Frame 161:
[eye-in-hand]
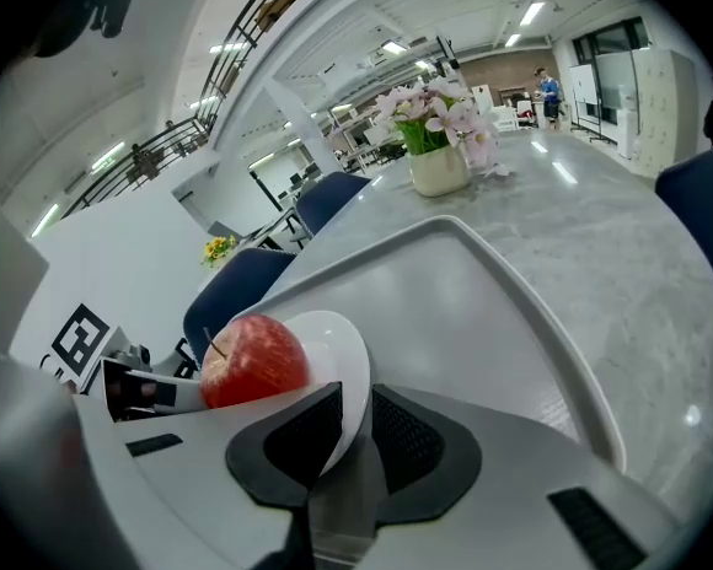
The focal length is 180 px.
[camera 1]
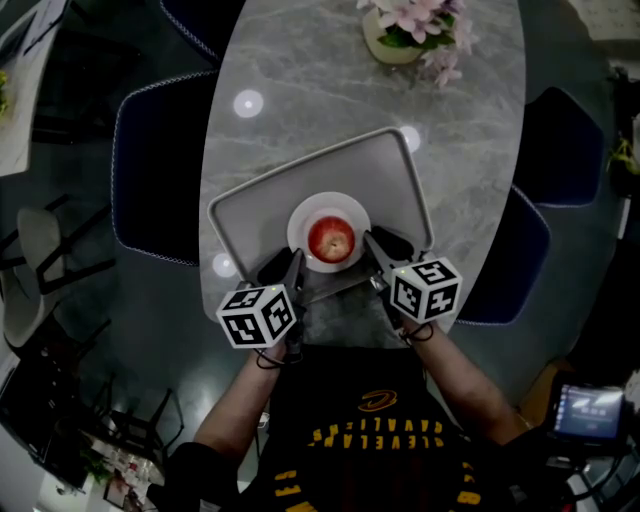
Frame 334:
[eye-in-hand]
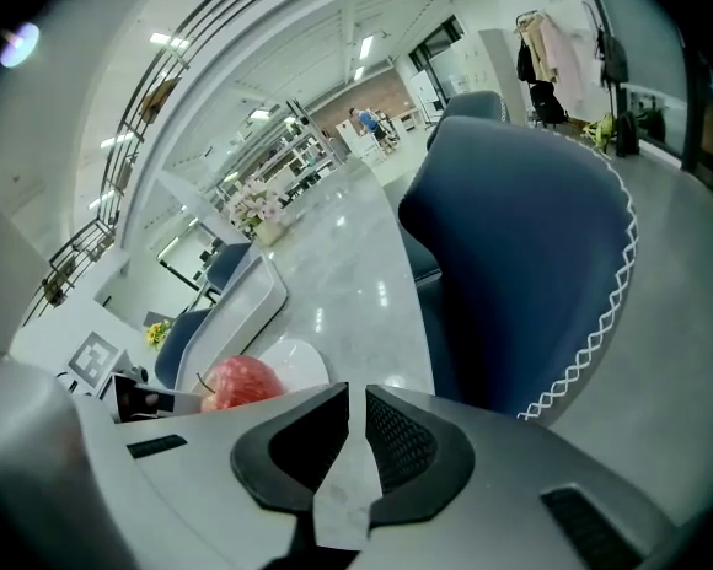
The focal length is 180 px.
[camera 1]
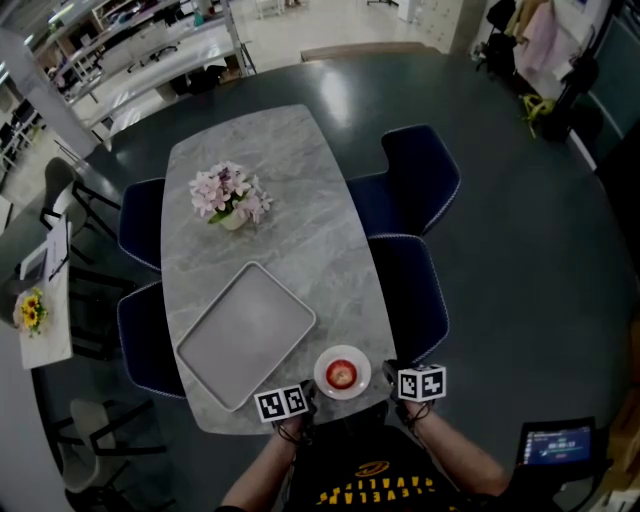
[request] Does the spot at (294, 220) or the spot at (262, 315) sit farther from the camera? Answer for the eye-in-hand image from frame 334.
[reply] The spot at (294, 220).
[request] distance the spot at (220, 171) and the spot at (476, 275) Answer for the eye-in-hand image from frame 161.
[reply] The distance is about 5.592 m.
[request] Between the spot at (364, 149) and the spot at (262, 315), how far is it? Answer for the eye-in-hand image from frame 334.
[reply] Close to 5.345 m.
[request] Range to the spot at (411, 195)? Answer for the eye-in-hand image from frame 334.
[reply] Approximately 0.340 m.
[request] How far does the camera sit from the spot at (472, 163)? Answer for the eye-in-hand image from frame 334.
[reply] Maybe 0.180 m.
